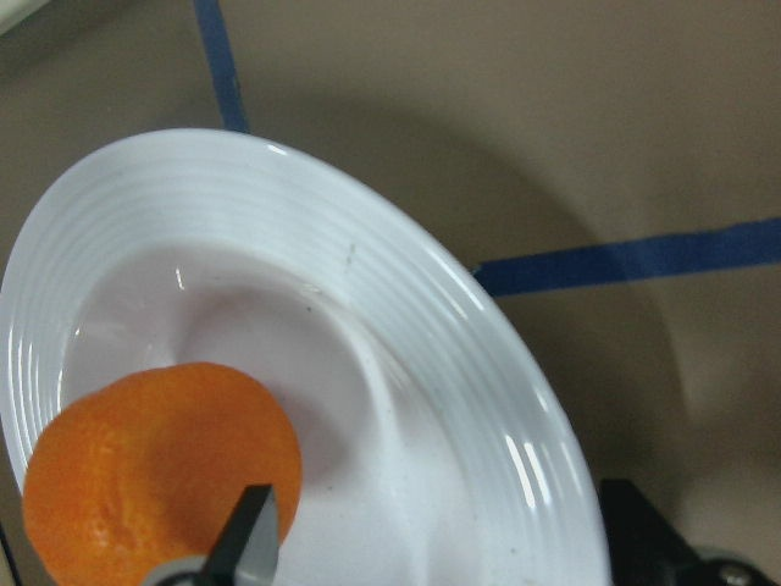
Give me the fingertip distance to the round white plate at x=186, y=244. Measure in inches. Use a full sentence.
The gap between the jaw tips and the round white plate at x=186, y=244 is about 4.0 in.
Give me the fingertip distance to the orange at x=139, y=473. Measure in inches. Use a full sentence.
The gap between the jaw tips and the orange at x=139, y=473 is about 3.1 in.
